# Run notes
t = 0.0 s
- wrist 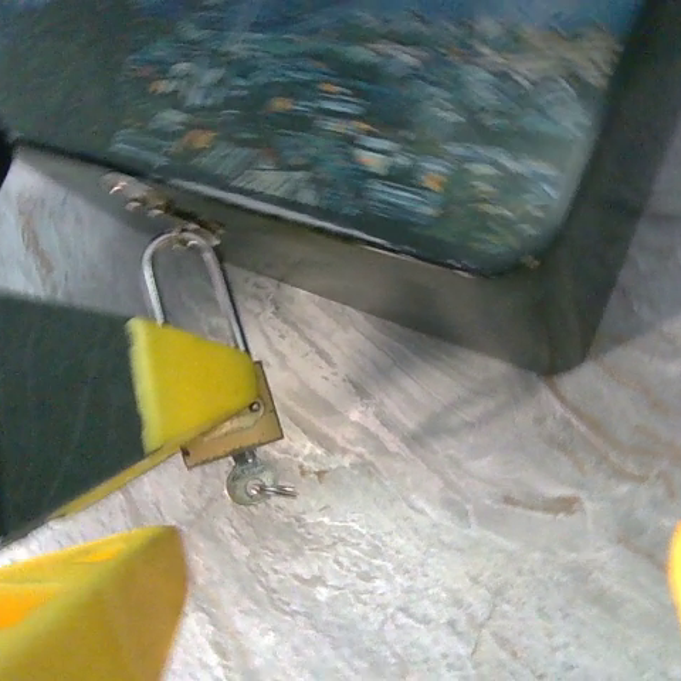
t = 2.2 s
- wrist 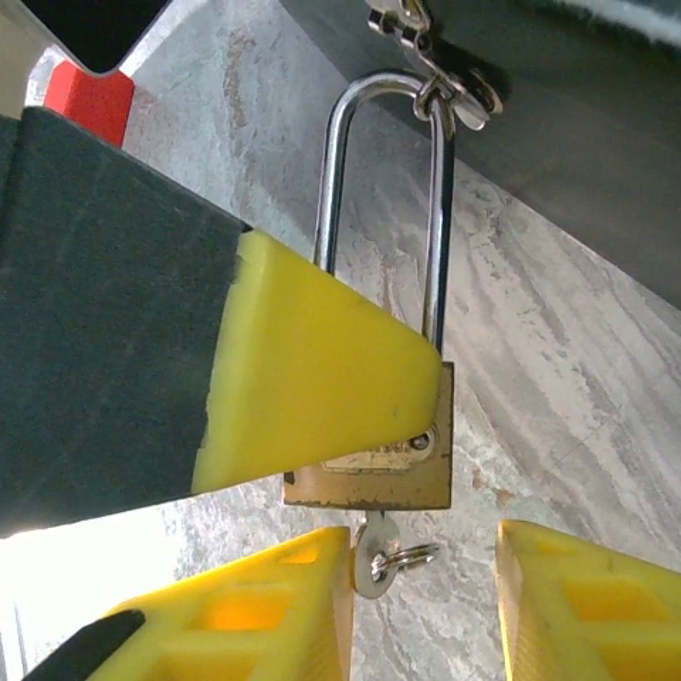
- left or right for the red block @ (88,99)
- left
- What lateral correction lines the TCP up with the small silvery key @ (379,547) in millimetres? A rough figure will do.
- 9 mm to the left
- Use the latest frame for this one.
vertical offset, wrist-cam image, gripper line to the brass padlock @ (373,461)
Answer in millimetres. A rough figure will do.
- 13 mm up
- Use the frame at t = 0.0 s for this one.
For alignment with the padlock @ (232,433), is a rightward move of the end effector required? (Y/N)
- N
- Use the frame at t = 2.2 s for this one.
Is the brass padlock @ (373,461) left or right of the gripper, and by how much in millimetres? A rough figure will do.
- 9 mm to the left
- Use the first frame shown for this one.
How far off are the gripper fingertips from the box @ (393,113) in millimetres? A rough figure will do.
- 89 mm
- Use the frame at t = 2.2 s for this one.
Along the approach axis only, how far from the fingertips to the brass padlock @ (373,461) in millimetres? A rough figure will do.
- 8 mm
